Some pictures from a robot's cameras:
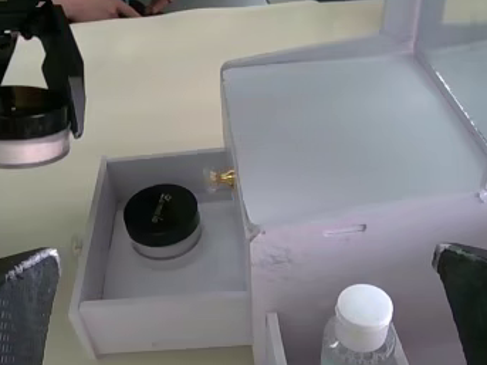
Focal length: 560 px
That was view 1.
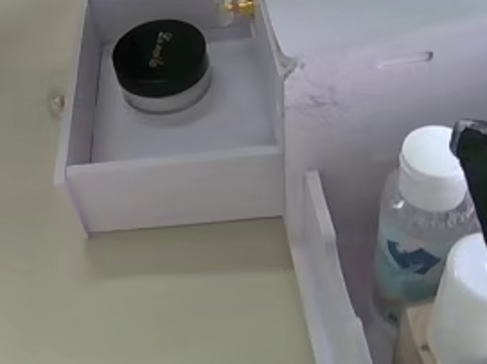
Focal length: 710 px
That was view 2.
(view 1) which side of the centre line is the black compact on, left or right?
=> left
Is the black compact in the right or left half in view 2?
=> left
